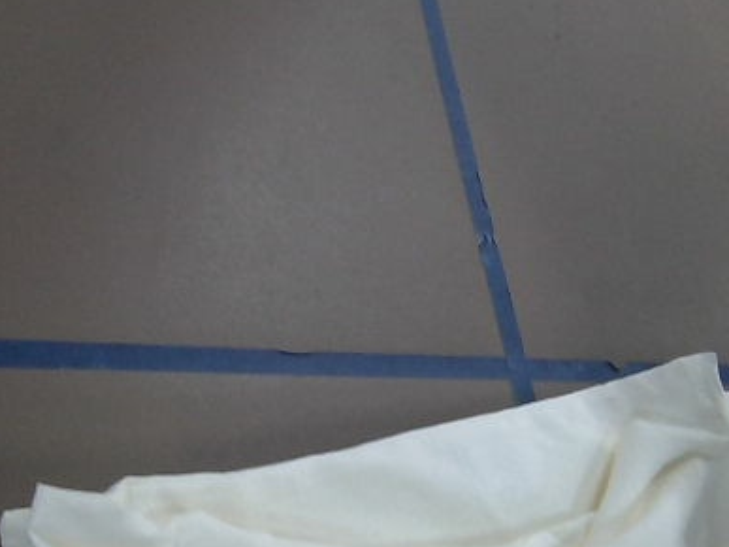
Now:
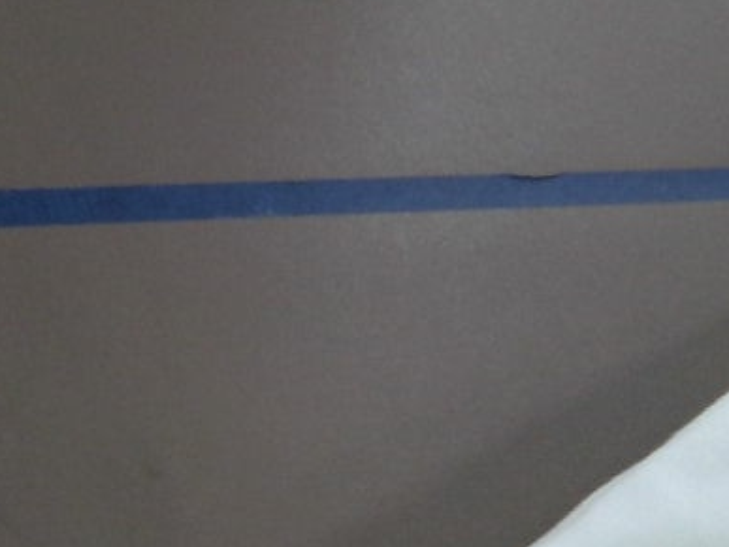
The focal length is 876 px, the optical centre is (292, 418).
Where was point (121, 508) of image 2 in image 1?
out of view
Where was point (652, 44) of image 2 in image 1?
[387, 260]
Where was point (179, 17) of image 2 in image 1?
[42, 210]
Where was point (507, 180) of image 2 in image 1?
[278, 354]
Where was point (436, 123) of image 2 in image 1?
[229, 307]
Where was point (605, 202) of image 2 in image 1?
[345, 375]
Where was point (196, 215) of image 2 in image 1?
[46, 365]
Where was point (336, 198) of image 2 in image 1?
[152, 359]
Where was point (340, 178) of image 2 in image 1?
[156, 344]
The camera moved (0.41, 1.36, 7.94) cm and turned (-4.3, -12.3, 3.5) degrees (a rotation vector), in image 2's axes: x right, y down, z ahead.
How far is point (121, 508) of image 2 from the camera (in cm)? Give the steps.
Same point in image 1: out of view, so can't triangulate
Depth by eye ~ 18.7 cm
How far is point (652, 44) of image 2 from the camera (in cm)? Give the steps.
Same point in image 1: (387, 260)
Lens distortion: small
Without the rotation = (387, 260) rotated by (4.3, 12.3, -3.5) degrees = (576, 170)
Parallax in y = 170 - 44 = 126 px
Pixels from centre = 170 - 418 = -248 px
Depth = (focal length * move down - pixels from centre * move ahead) / parallax = (876 * 1.36 - (-248) * 7.94) / 126 = (1191.36 - (-1969.12)) / 126 = 3160.48 / 126 = 25.1 cm
